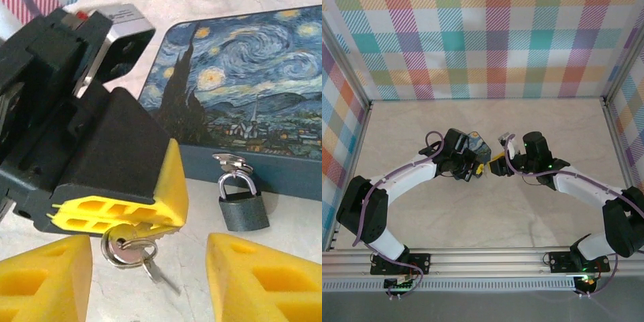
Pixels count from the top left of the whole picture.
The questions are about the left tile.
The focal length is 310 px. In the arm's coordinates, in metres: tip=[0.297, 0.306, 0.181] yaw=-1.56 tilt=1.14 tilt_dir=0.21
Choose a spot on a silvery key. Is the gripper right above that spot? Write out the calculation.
Silvery key: pixel (132, 236)
Going straight down, the gripper lands at: (222, 296)
Gap right in the image ~ -0.024 m
Gap up in the image ~ 0.018 m
Image right, in the arm's axes = (cos(yaw), sin(yaw)) = (cos(-1.56), sin(-1.56)) = (0.011, -1.000)
Image up, in the arm's axes = (-sin(yaw), cos(yaw)) = (1.000, 0.011)
Move = gap right * image right + gap up * image up = -0.024 * (0.011, -1.000) + 0.018 * (1.000, 0.011) = (0.018, 0.024) m
Goal = tip + move = (0.297, 0.306) + (0.018, 0.024) = (0.315, 0.330) m
Distance to move = sqrt(0.018**2 + 0.024**2) = 0.030 m
Lined up (within 0.02 m)? 0.030 >= 0.02, so no
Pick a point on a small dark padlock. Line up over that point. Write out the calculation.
Small dark padlock: pixel (241, 202)
Going straight down, the gripper lands at: (222, 296)
Gap right in the image ~ 0.015 m
Gap up in the image ~ 0.068 m
Image right, in the arm's axes = (cos(yaw), sin(yaw)) = (cos(-1.56), sin(-1.56)) = (0.011, -1.000)
Image up, in the arm's axes = (-sin(yaw), cos(yaw)) = (1.000, 0.011)
Move = gap right * image right + gap up * image up = 0.015 * (0.011, -1.000) + 0.068 * (1.000, 0.011) = (0.068, -0.014) m
Goal = tip + move = (0.297, 0.306) + (0.068, -0.014) = (0.365, 0.292) m
Distance to move = sqrt(0.068**2 + (-0.014)**2) = 0.069 m
Lined up already (within 0.02 m)? 0.069 >= 0.02, so no
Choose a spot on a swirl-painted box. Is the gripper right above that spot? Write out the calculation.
Swirl-painted box: pixel (273, 94)
Going straight down, the gripper lands at: (222, 296)
Gap right in the image ~ 0.055 m
Gap up in the image ~ 0.117 m
Image right, in the arm's axes = (cos(yaw), sin(yaw)) = (cos(-1.56), sin(-1.56)) = (0.011, -1.000)
Image up, in the arm's axes = (-sin(yaw), cos(yaw)) = (1.000, 0.011)
Move = gap right * image right + gap up * image up = 0.055 * (0.011, -1.000) + 0.117 * (1.000, 0.011) = (0.118, -0.054) m
Goal = tip + move = (0.297, 0.306) + (0.118, -0.054) = (0.415, 0.252) m
Distance to move = sqrt(0.118**2 + (-0.054)**2) = 0.130 m
Lined up (within 0.02 m)? 0.130 >= 0.02, so no
